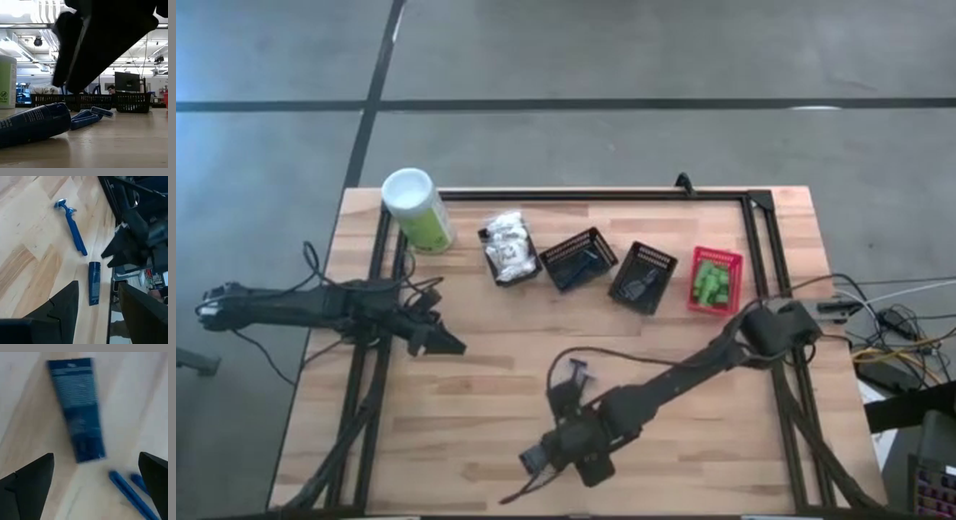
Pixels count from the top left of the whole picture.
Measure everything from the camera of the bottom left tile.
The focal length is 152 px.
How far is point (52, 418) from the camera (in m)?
0.148
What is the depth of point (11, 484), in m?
0.063
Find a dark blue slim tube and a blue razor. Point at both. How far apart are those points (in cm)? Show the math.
Dark blue slim tube: pixel (76, 407), depth ≈ 13.4 cm
Blue razor: pixel (126, 485), depth ≈ 15.0 cm
Difference in the image plane ≈ 8.8 cm
Depth difference = 15.0 − 13.4 = 1.6 cm
Distance = √(difference in the image plane² + depth difference²) = √(8.8² + 1.6²) = 8.9 cm
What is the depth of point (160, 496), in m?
0.086
